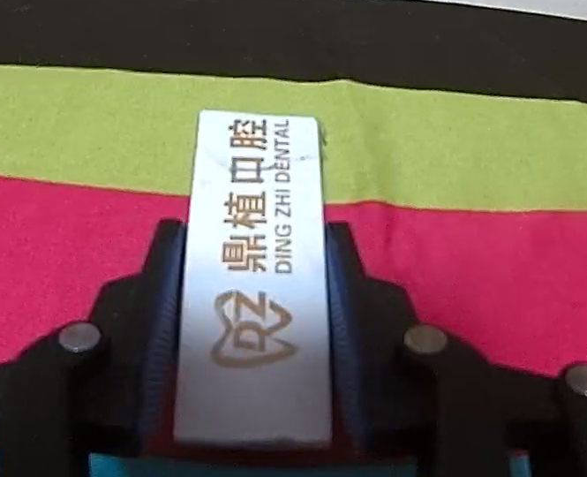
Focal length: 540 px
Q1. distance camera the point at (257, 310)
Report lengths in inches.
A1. About 4.2 in from the camera.

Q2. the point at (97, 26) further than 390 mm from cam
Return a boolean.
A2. false

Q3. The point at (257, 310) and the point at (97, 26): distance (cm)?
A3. About 11.4 cm apart.

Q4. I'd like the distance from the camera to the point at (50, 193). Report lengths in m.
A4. The point at (50, 193) sits about 0.133 m away.

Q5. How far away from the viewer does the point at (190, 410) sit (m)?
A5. Close to 0.097 m.

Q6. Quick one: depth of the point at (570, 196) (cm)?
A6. About 14.6 cm from the camera.

